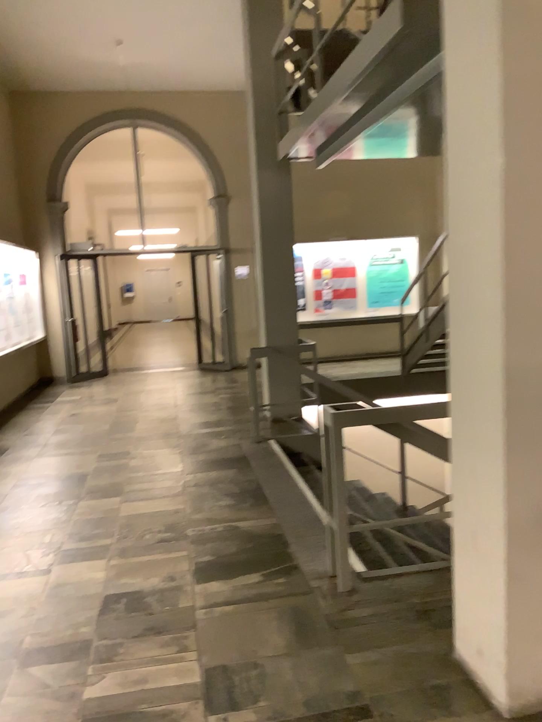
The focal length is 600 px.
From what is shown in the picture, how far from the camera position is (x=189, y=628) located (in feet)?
8.81

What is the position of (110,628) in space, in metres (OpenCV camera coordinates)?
(-0.72, 1.25, 2.71)

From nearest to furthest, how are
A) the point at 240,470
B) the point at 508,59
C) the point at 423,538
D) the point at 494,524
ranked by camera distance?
the point at 508,59 → the point at 494,524 → the point at 423,538 → the point at 240,470

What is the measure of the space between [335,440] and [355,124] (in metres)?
2.44

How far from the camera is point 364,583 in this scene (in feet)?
9.78

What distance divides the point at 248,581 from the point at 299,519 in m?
0.81

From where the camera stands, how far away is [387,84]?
3457 millimetres

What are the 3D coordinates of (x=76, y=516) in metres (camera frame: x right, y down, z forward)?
(-1.32, 1.11, 4.09)

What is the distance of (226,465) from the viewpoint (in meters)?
4.99

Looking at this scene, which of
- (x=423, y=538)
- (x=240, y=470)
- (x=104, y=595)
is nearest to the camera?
(x=104, y=595)

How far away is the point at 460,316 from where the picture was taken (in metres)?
2.07

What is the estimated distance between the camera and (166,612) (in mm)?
2826

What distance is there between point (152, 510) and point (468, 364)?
107 inches

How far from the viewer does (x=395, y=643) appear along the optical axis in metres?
2.50

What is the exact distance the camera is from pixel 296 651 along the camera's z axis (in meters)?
2.48

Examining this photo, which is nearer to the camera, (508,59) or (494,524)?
(508,59)

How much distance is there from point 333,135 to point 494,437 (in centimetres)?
333

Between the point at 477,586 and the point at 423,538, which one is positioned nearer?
the point at 477,586

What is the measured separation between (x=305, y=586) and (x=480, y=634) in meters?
1.03

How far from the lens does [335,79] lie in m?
3.76

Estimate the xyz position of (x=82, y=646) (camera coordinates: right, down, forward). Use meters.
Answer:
(-0.81, 1.27, 2.59)

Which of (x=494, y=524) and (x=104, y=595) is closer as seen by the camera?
(x=494, y=524)

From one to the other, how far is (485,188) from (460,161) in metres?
0.12
